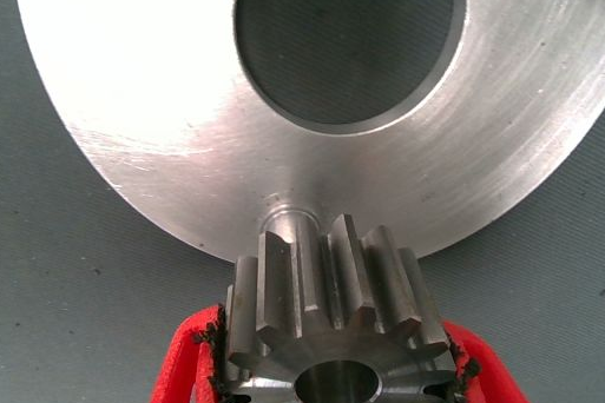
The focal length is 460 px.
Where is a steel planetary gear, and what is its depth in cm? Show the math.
Location: (336, 336)
Edges: (227, 316), (449, 343)
Span in pixels = sqrt((449 - 227)^2 + (343 - 316)^2) = 224 px
Real span ≈ 3.8 cm
Distance from the camera = focal length * real span / span in pixels = 460 * 3.8 / 224 = 7.8 cm
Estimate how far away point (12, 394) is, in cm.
15.7
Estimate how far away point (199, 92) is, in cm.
10.5
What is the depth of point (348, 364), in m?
0.085
